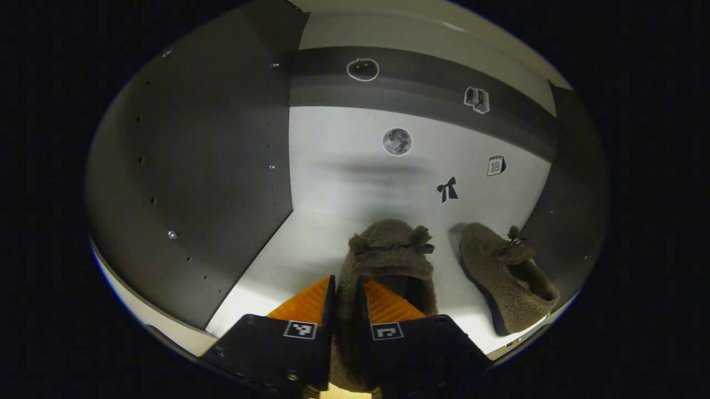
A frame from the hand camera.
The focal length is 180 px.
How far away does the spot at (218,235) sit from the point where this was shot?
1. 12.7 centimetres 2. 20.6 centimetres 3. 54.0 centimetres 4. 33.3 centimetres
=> 1
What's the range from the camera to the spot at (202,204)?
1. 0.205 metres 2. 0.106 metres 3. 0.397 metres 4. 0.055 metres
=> 2
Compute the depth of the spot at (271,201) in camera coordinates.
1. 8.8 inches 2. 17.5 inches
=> 1
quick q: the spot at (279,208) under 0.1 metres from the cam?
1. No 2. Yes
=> 1
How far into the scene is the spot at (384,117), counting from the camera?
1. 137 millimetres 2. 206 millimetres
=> 2
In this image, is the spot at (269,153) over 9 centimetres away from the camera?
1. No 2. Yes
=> 2
